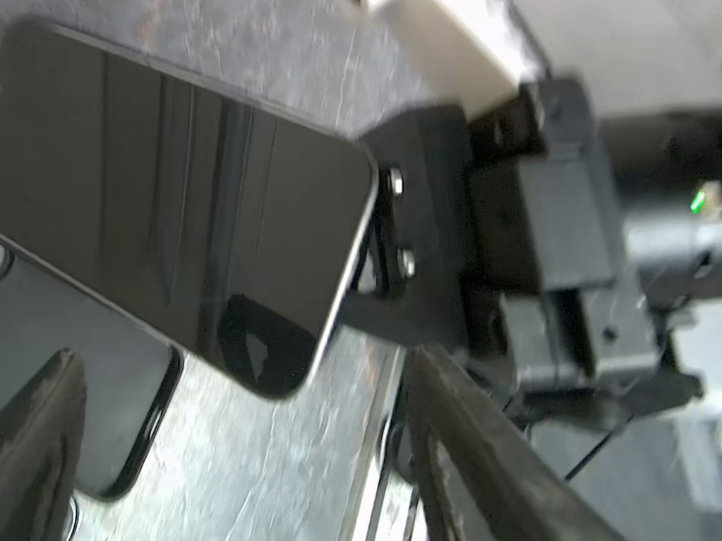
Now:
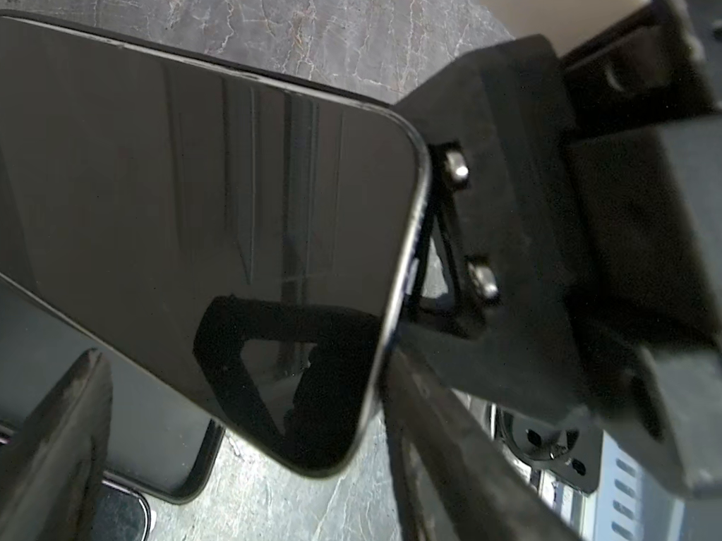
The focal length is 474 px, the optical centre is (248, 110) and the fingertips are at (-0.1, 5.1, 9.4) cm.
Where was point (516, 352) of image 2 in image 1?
[423, 313]
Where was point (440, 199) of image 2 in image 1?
[380, 208]
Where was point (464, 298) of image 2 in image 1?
[391, 280]
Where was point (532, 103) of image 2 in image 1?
[448, 143]
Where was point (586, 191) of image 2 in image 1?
[477, 205]
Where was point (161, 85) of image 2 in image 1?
[155, 115]
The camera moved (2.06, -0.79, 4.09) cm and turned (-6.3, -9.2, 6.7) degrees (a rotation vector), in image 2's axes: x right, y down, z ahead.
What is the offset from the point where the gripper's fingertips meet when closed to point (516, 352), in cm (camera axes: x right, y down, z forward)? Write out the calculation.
Same point in image 1: (423, 313)
Lens distortion: small
With the camera's turn undone = (423, 313) rotated by (6.3, 9.2, -6.7) degrees = (528, 240)
Disparity in y = 240 − 352 = -112 px
Pixels from centre = 240 − 110 = 130 px
Depth = (focal length × move down − pixels from centre × move ahead) / disparity = (474 × (-0.79) − 130 × 4.09) / (-112) = (-374.46 − 531.7) / (-112) = -906.16 / (-112) = 8.1 cm
Right of the camera ≈ 4.6 cm
Down from the camera ≈ 3.9 cm
Offset = (right, down, depth) − fingertips = (4.6, 3.9, 8.1) − (-0.1, 5.1, 9.4) = (4.7, -1.2, -1.3) cm
Between the fingers? maybe
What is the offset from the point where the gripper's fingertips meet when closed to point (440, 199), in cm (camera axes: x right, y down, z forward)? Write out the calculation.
Same point in image 1: (380, 208)
Lens distortion: small, but non-square pixels can throw off triangulation
Estimated depth ≈ 10.2 cm
Right of the camera = (x − centre x) × depth / focal length = (440 − 248) × 10.2 / 474 = 4.1 cm
Down from the camera = (y − centre y) × depth / focal length = (199 − 110) × 10.2 / 474 = 1.9 cm
Offset = (right, down, depth) − fingertips = (4.1, 1.9, 10.2) − (-0.1, 5.1, 9.4) = (4.2, -3.2, 0.8) cm
Between the fingers? no
